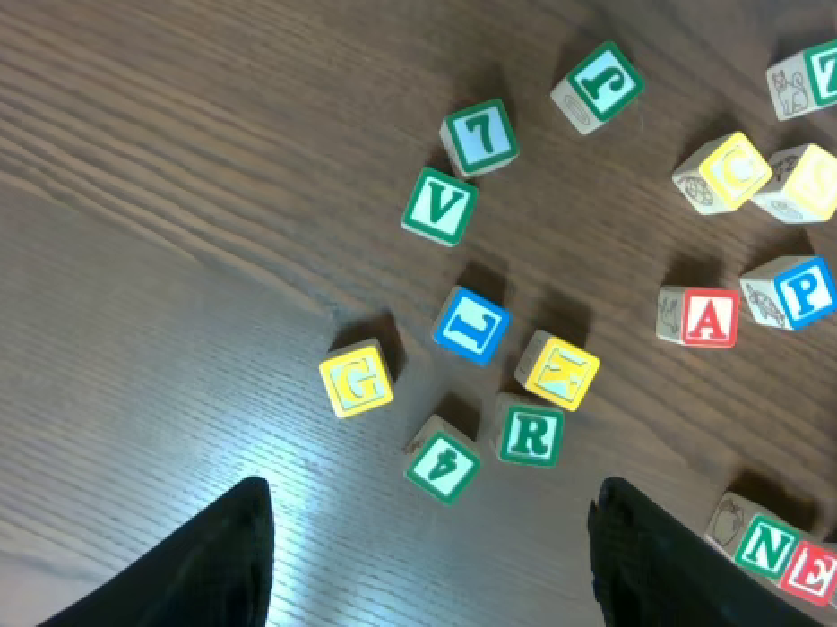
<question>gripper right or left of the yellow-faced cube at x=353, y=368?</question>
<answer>right</answer>
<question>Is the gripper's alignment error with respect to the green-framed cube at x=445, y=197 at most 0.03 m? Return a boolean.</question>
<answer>true</answer>
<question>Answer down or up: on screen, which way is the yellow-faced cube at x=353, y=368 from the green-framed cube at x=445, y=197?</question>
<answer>down</answer>
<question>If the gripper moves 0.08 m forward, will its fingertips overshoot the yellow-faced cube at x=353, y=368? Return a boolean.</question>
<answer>false</answer>
